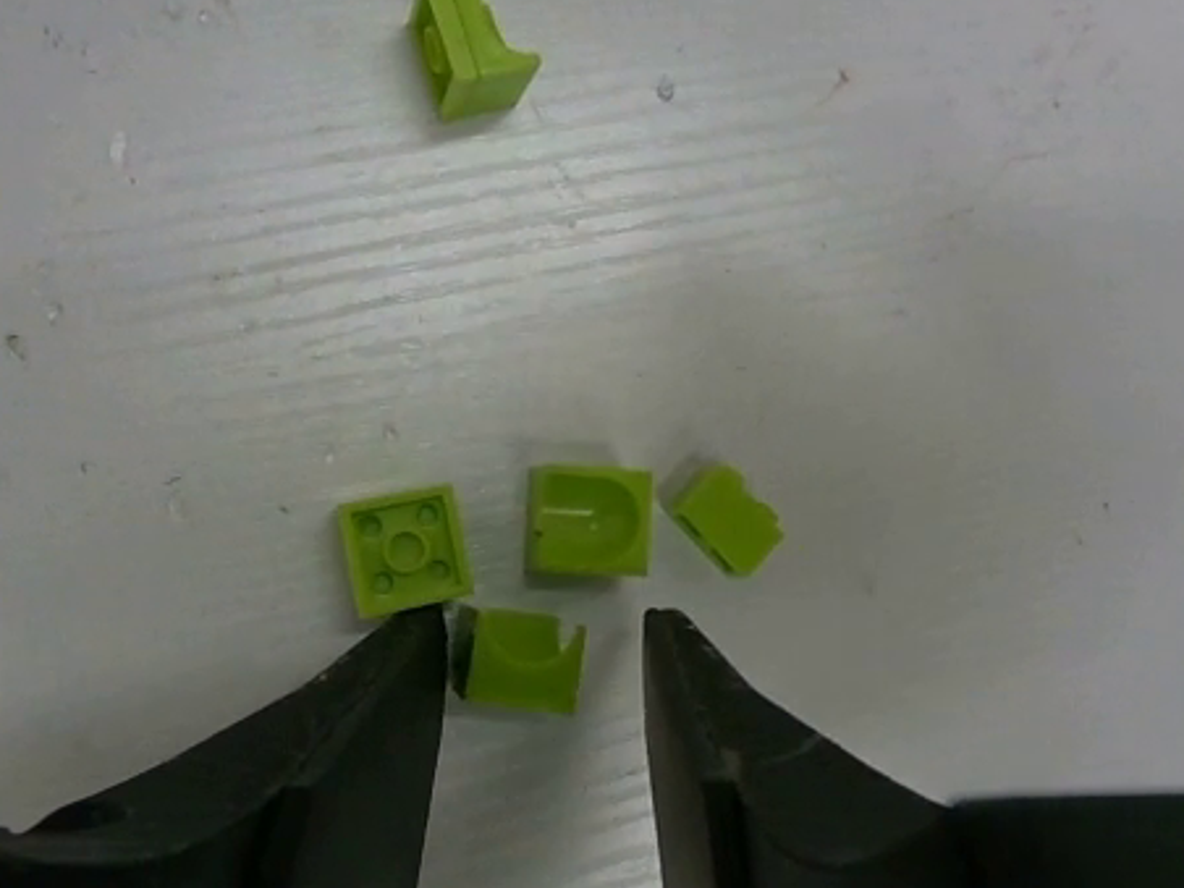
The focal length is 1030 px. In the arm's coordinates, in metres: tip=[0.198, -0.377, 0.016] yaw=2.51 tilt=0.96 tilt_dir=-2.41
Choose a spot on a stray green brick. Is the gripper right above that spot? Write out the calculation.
Stray green brick: at (407, 548)
Where the gripper would land: (548, 627)
Gap right in the picture ≈ -0.021 m
Gap up in the picture ≈ 0.012 m
Picture right, in the arm's axes = (cos(yaw), sin(yaw)) = (cos(2.51), sin(2.51)) = (-0.807, 0.590)
Picture up, in the arm's axes = (-sin(yaw), cos(yaw)) = (-0.590, -0.807)
Move = gap right × picture right + gap up × picture up = -0.021 × (-0.807, 0.590) + 0.012 × (-0.590, -0.807) = (0.010, -0.022) m
New position = tip + move = (0.198, -0.377) + (0.010, -0.022) = (0.208, -0.399) m
Distance to move = √(0.010² + (-0.022)²) = 0.024 m
Lined up (within 0.02 m)? 0.024 ≥ 0.02, so no
